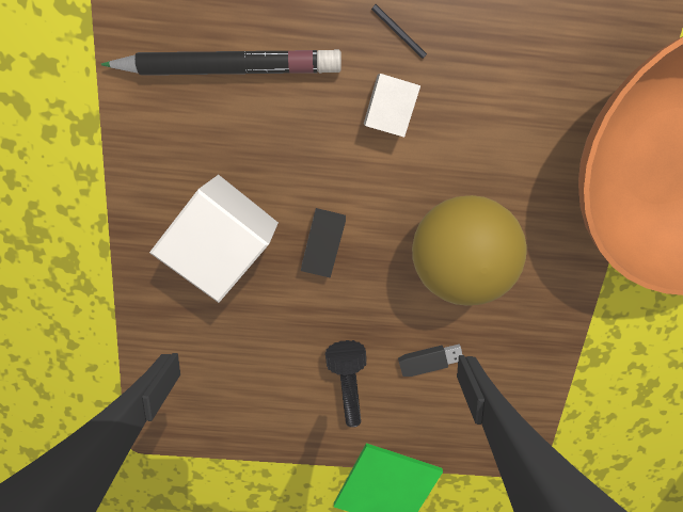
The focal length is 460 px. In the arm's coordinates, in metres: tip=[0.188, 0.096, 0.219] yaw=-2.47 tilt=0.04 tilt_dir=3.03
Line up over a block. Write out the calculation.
Block: at (323, 242)
Going straight down, the gripper lands at: (325, 239)
Offset right in the picture ~ 0.000 m
Offset up in the picture ~ -0.002 m
Picture right, in the arm's axes = (cos(yaw), sin(yaw)) = (cos(-2.47), sin(-2.47)) = (-0.783, -0.622)
Picture up, in the arm's axes = (-sin(yaw), cos(yaw)) = (0.622, -0.783)
Move = offset right * picture right + offset up * picture up = 0.000 * (-0.783, -0.622) + (-0.002) * (0.622, -0.783) = (-0.001, 0.002) m
Goal = tip + move = (0.188, 0.096) + (-0.001, 0.002) = (0.187, 0.098) m
Length of the move = sqrt((-0.001)**2 + 0.002**2) = 0.002 m
Lined up to begin with (within 0.02 m)? 0.002 < 0.02, so yes
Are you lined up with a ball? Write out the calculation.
Ball: at (469, 250)
Going straight down, the gripper lands at: (325, 239)
Offset right in the picture ~ 0.079 m
Offset up in the picture ~ 0.010 m, ignoring height (the point only appears below the landing spot because of the viewpoint)
Picture right, in the arm's axes = (cos(yaw), sin(yaw)) = (cos(-2.47), sin(-2.47)) = (-0.783, -0.622)
Picture up, in the arm's axes = (-sin(yaw), cos(yaw)) = (0.622, -0.783)
Move = offset right * picture right + offset up * picture up = 0.079 * (-0.783, -0.622) + 0.010 * (0.622, -0.783) = (-0.056, -0.057) m
Goal = tip + move = (0.188, 0.096) + (-0.056, -0.057) = (0.132, 0.039) m
Length of the move = sqrt((-0.056)**2 + (-0.057)**2) = 0.080 m
Lined up (within 0.02 m)? 0.080 >= 0.02, so no
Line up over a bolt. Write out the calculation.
Bolt: at (346, 365)
Going straight down, the gripper lands at: (325, 239)
Offset right in the picture ~ 0.014 m
Offset up in the picture ~ -0.085 m
Picture right, in the arm's axes = (cos(yaw), sin(yaw)) = (cos(-2.47), sin(-2.47)) = (-0.783, -0.622)
Picture up, in the arm's axes = (-sin(yaw), cos(yaw)) = (0.622, -0.783)
Move = offset right * picture right + offset up * picture up = 0.014 * (-0.783, -0.622) + (-0.085) * (0.622, -0.783) = (-0.064, 0.058) m
Goal = tip + move = (0.188, 0.096) + (-0.064, 0.058) = (0.124, 0.154) m
Length of the move = sqrt((-0.064)**2 + 0.058**2) = 0.086 m
Lined up to begin with (within 0.02 m)? 0.086 >= 0.02, so no
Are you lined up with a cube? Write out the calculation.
Cube: at (216, 238)
Going straight down, the gripper lands at: (325, 239)
Offset right in the picture ~ -0.060 m
Offset up in the picture ~ 0.012 m
Picture right, in the arm's axes = (cos(yaw), sin(yaw)) = (cos(-2.47), sin(-2.47)) = (-0.783, -0.622)
Picture up, in the arm's axes = (-sin(yaw), cos(yaw)) = (0.622, -0.783)
Move = offset right * picture right + offset up * picture up = -0.060 * (-0.783, -0.622) + 0.012 * (0.622, -0.783) = (0.054, 0.028) m
Goal = tip + move = (0.188, 0.096) + (0.054, 0.028) = (0.242, 0.124) m
Length of the move = sqrt(0.054**2 + 0.028**2) = 0.061 m
Lined up (within 0.02 m)? 0.061 >= 0.02, so no
